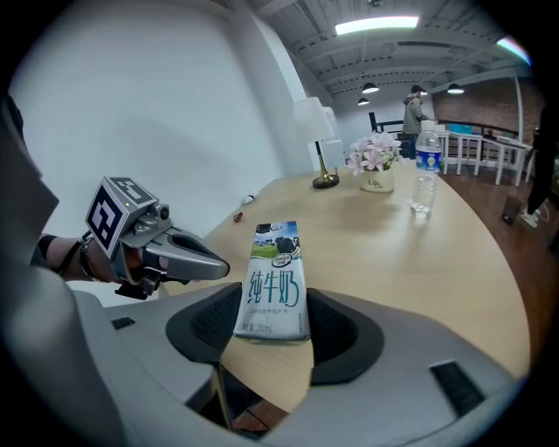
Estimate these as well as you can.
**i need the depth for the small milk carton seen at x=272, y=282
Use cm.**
About 10.1cm

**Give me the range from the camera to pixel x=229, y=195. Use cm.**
About 71.8cm

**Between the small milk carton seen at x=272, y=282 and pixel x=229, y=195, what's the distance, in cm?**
About 70.1cm

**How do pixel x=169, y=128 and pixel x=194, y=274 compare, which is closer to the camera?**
Pixel x=194, y=274

